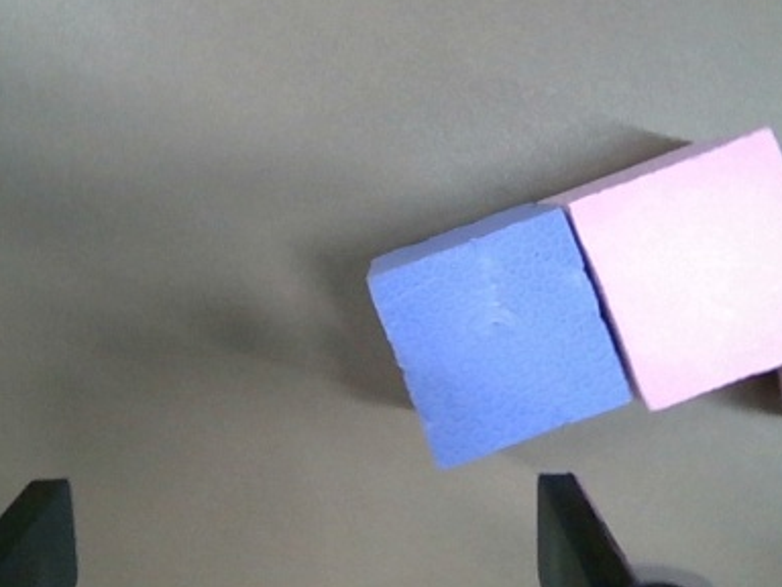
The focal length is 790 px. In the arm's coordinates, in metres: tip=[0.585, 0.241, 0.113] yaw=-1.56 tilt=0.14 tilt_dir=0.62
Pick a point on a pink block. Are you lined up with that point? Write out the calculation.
Pink block: pixel (699, 268)
Where the gripper would land: (352, 368)
Offset right in the picture ≈ 0.100 m
Offset up in the picture ≈ 0.039 m
Picture right, in the arm's axes = (cos(yaw), sin(yaw)) = (cos(-1.56), sin(-1.56)) = (0.011, -1.000)
Picture up, in the arm's axes = (-sin(yaw), cos(yaw)) = (1.000, 0.011)
Move = offset right · picture right + offset up · picture up = 0.100 · (0.011, -1.000) + 0.039 · (1.000, 0.011) = (0.040, -0.100) m
Target = tip + move = (0.585, 0.241) + (0.040, -0.100) = (0.625, 0.141) m
Distance to move = √(0.040² + (-0.100)²) = 0.108 m
Lined up (within 0.02 m)? 0.108 ≥ 0.02, so no
